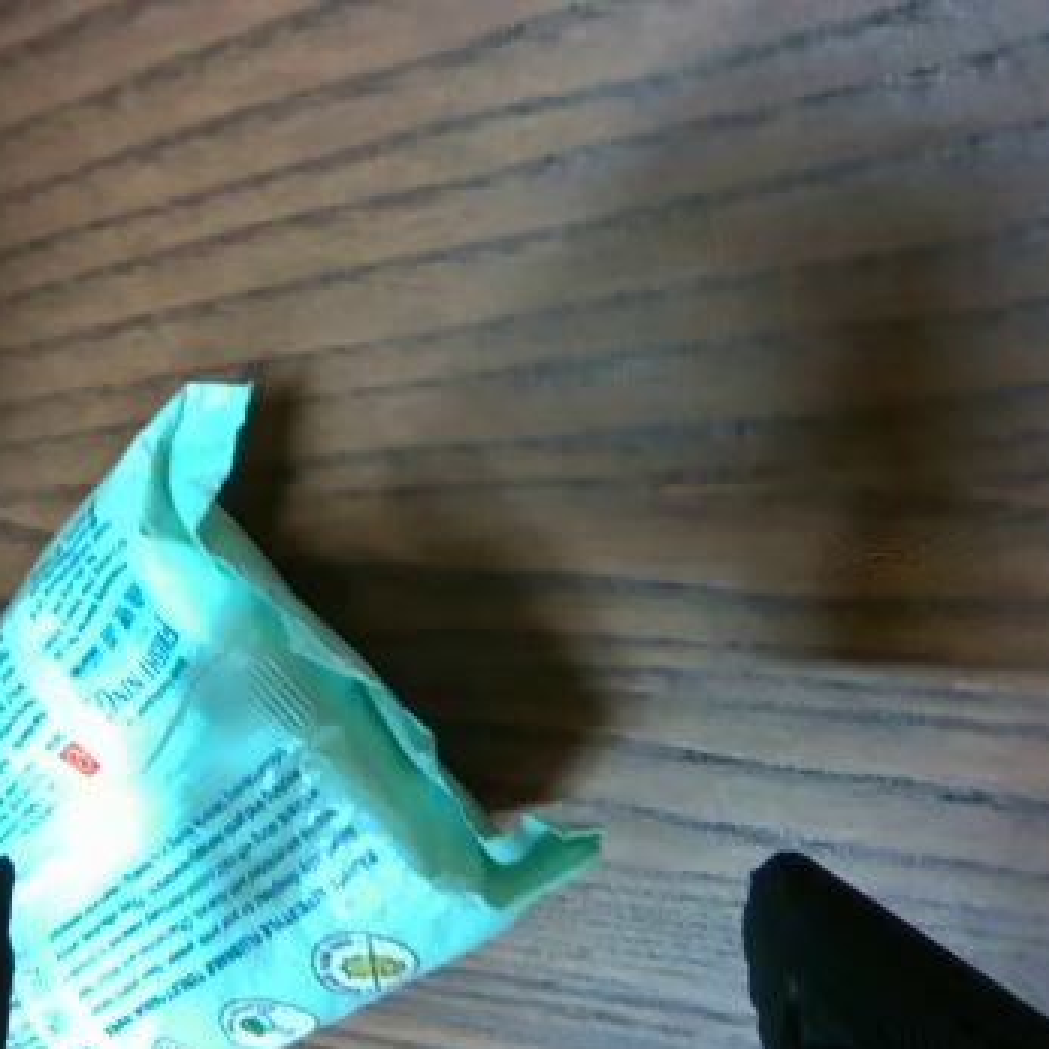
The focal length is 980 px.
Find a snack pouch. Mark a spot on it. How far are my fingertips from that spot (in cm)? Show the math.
Where the fingertips would meet: at (405, 898), depth ≈ 9.5 cm
Snack pouch: at (179, 754), depth ≈ 11.9 cm
Ahead = object depth - fingertip depth = 11.9 - 9.5 = 2.4 cm
Right of the fingertips ≈ -2.7 cm
Down from the fingertips ≈ -0.9 cm
Total distance = √(ahead² + right² + down²) = √(2.4² + (-2.7)² + (-0.9)²) = 3.7 cm
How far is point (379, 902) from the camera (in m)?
0.111
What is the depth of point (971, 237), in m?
0.100
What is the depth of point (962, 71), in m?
0.096
